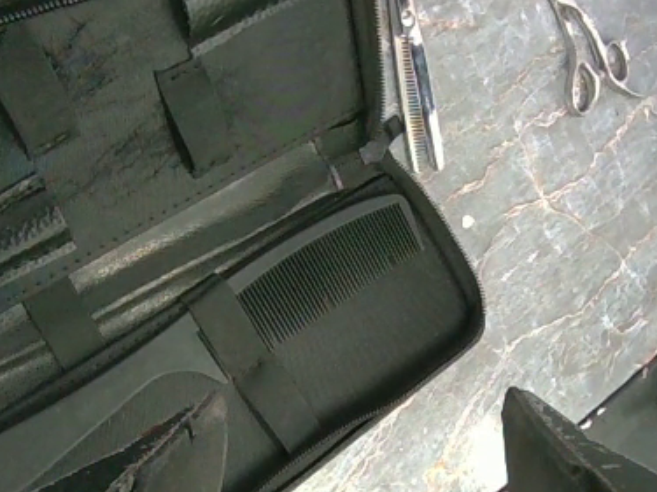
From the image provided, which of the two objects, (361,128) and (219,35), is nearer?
(219,35)

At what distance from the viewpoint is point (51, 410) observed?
9.72 inches

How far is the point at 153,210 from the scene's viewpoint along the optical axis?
26.0cm

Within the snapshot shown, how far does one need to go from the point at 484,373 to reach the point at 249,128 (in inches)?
7.32

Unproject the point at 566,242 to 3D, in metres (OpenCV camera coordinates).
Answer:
(0.137, -0.002, 0.391)

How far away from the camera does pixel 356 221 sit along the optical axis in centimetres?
30.6

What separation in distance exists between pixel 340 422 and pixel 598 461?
20.2 cm

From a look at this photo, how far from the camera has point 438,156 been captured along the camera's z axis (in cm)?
33.8

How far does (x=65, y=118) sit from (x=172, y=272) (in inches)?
2.72

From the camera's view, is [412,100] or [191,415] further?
[412,100]

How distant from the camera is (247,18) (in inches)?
10.03

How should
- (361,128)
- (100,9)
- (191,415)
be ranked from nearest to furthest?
(191,415), (100,9), (361,128)

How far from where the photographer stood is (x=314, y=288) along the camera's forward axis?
300 mm

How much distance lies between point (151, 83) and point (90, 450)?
0.442 ft

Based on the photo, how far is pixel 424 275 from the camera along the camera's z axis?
1.040 ft

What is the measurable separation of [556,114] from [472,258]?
97mm

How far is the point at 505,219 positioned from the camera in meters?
0.37

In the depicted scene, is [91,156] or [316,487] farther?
[316,487]

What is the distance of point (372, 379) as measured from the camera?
11.82 inches

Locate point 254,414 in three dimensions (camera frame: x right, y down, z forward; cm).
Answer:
(-3.0, 7.0, 28.2)

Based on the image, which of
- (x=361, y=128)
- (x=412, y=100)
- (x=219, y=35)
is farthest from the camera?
(x=412, y=100)

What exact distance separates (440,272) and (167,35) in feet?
0.51

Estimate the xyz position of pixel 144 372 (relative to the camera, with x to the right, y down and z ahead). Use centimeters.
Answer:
(-7.0, 4.8, 26.4)
